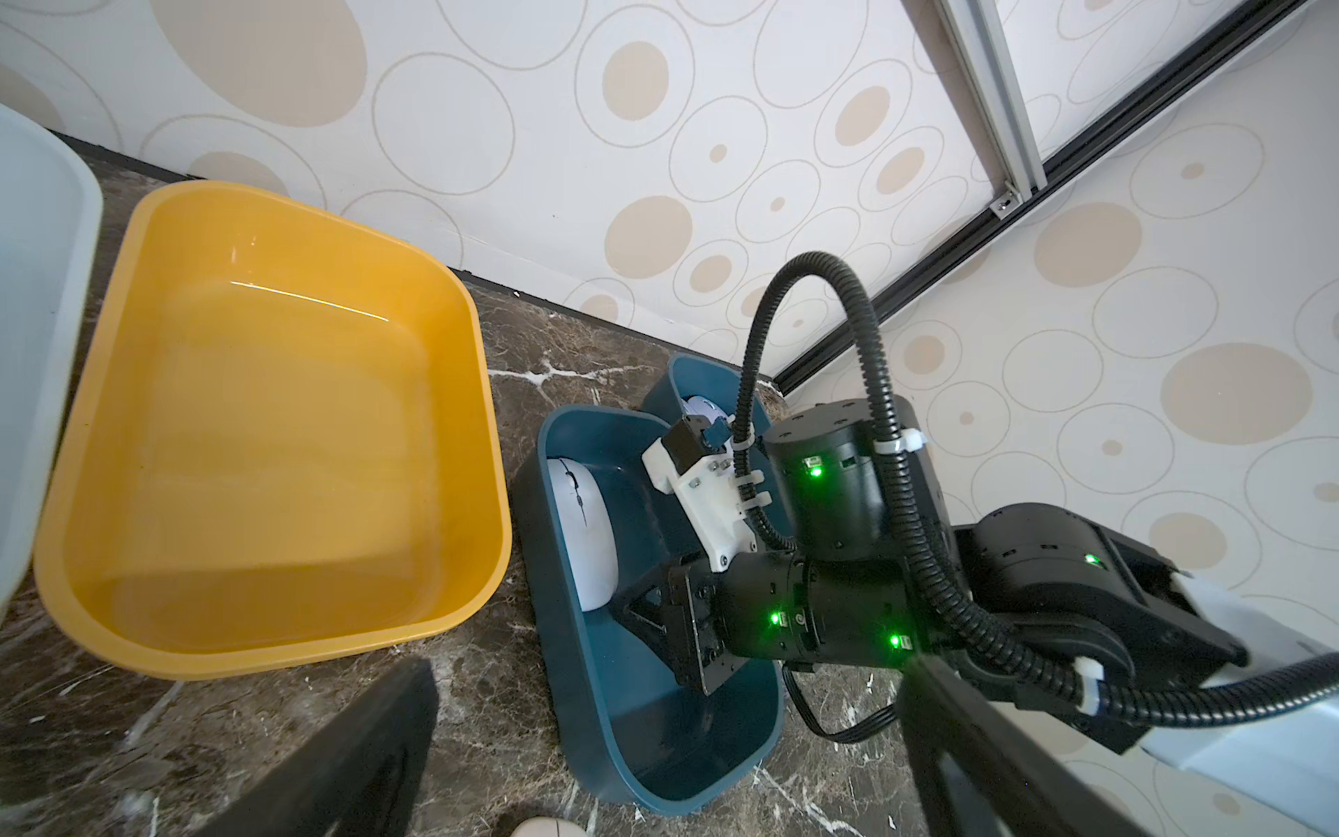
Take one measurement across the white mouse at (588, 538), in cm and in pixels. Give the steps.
Real size ≈ 10.8 cm
Edges: (569, 458), (605, 604)
Apparent size = √((605 − 569)² + (604 − 458)²) = 150 px
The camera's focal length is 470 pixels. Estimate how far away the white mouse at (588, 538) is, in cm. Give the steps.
Distance from the camera = focal length × real size ÷ apparent size = 470 × 10.8 ÷ 150 = 33.8 cm
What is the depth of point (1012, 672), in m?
0.17
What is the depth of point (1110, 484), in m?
0.56
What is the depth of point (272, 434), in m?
0.26
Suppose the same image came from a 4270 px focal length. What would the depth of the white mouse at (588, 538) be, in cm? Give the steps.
Distance from the camera = focal length × real size ÷ apparent size = 4270 × 10.8 ÷ 150 = 307.4 cm
